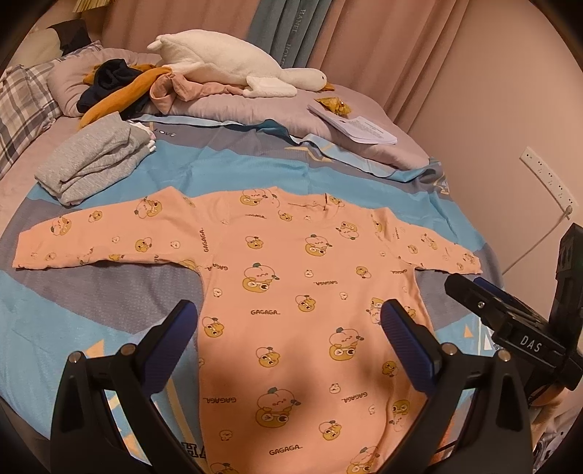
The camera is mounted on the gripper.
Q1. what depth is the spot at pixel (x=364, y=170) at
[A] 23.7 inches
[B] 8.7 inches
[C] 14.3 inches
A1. A

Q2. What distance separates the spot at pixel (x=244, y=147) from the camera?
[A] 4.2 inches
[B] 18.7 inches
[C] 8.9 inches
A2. B

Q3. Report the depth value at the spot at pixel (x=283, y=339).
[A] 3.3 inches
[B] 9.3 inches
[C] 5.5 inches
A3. B

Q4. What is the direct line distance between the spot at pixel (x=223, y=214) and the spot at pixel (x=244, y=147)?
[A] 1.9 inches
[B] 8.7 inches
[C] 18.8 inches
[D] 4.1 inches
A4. B

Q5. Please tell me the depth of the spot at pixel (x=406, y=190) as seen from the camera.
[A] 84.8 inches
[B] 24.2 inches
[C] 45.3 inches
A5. B

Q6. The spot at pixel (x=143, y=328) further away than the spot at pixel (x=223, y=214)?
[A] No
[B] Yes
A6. A

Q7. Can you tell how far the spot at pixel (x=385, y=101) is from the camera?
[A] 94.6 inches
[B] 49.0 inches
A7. B

